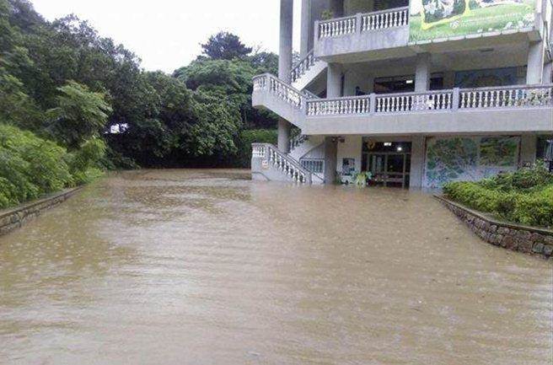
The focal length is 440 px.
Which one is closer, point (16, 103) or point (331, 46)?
point (16, 103)

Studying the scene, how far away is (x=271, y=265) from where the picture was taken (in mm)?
5016

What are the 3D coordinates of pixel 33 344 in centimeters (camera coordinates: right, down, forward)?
(-166, 111, 300)

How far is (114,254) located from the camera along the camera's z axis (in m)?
5.44

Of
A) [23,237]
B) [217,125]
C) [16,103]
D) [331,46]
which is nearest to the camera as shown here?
[23,237]

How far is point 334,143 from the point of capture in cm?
1839

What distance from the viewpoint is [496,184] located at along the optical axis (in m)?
9.52

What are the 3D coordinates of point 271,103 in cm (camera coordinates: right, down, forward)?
(-22, -321, 1775)

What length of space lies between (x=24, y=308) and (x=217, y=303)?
162cm

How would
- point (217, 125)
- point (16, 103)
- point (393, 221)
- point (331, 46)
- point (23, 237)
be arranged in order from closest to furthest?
1. point (23, 237)
2. point (393, 221)
3. point (16, 103)
4. point (331, 46)
5. point (217, 125)

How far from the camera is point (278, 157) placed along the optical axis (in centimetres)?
1806

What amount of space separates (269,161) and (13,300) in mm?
14589

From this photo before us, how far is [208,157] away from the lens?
100 feet

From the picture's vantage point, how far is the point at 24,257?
5391 millimetres

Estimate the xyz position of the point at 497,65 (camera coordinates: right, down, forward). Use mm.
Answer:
(8466, -4483, 16781)

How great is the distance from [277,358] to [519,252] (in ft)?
14.9

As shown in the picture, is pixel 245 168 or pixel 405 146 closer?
pixel 405 146

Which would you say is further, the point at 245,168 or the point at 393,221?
the point at 245,168

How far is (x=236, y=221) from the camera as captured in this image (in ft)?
25.6

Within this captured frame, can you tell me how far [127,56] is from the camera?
74.9 ft

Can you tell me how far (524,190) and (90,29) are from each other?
68.3 feet

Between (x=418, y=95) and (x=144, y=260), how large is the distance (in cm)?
1219

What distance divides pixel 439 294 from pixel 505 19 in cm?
1266
